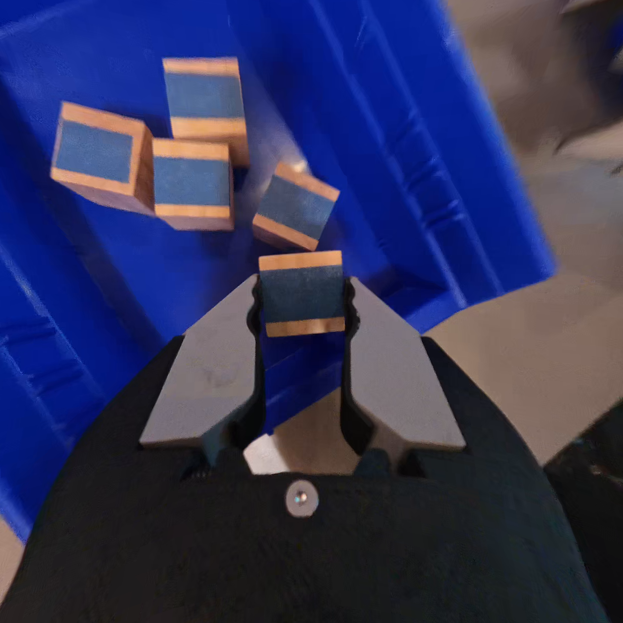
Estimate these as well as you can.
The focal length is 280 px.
Camera distance of point (62, 215)?
Answer:
Estimated at 17.0 cm.
Depth estimate for point (406, 318), please.
Answer:
The camera is 16.7 cm from point (406, 318).
I'm checking: point (389, 243) further than 10 cm from the camera? Return a boolean.
Answer:
True
What's the camera's distance to point (185, 147)?
Answer:
The depth is 14.4 cm.
Find which of point (608, 392) and point (357, 154) lies farther from the camera.
Answer:
I'd go with point (608, 392).
How far does point (549, 469) lie from the point of view of this shot?
Answer:
That's 36.7 cm.
